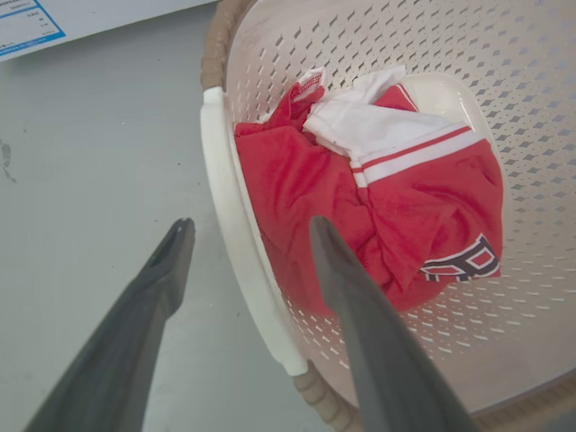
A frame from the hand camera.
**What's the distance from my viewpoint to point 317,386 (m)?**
roughly 0.114m

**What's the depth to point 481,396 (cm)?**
roughly 15.8cm

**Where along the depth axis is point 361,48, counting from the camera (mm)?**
roughly 235mm

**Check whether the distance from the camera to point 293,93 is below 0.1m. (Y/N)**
N

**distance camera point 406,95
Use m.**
roughly 0.282m

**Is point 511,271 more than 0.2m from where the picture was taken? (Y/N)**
Y

